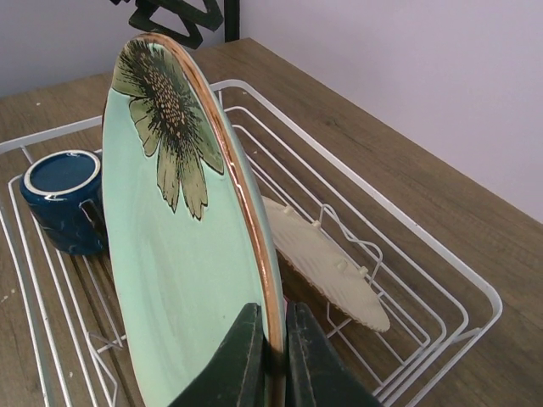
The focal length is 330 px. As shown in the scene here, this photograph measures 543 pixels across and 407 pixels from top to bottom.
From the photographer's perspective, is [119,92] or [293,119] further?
[293,119]

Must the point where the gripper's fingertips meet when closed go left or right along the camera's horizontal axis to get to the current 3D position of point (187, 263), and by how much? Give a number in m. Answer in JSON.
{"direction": "left", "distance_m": 0.040}

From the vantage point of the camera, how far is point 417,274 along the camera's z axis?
403 mm

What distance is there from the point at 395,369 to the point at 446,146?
377 mm

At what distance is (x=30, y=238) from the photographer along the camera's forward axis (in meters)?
0.398

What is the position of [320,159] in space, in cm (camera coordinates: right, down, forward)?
(8.1, -7.0, 53.5)

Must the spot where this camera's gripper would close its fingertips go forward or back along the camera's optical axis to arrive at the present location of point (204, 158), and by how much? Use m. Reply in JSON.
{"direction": "forward", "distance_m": 0.025}

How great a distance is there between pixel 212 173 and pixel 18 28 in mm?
709

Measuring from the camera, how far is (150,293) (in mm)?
195

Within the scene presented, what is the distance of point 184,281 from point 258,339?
0.094m

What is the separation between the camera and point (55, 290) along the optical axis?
1.171 ft

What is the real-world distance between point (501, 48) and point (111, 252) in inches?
20.19

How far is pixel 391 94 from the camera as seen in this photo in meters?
0.582

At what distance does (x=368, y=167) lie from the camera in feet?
1.741

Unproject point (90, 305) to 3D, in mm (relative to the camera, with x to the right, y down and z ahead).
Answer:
(-191, 109, 349)

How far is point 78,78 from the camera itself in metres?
0.701

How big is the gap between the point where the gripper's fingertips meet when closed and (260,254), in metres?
0.030

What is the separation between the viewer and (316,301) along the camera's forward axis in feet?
1.209

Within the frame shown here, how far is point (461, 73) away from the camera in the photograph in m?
0.477

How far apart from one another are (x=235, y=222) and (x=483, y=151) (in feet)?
1.710

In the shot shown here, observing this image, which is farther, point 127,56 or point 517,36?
point 517,36

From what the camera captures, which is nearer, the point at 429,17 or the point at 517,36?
the point at 517,36

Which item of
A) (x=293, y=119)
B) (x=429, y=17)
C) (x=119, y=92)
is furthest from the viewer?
(x=293, y=119)

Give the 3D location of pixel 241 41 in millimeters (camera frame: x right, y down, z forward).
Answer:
(-70, -397, 809)

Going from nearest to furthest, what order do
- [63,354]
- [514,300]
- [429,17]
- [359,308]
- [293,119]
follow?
[359,308] < [63,354] < [514,300] < [429,17] < [293,119]

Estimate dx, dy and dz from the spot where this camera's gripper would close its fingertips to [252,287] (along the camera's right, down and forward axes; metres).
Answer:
(-0.007, -0.007, 0.012)

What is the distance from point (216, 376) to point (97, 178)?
1.057 ft
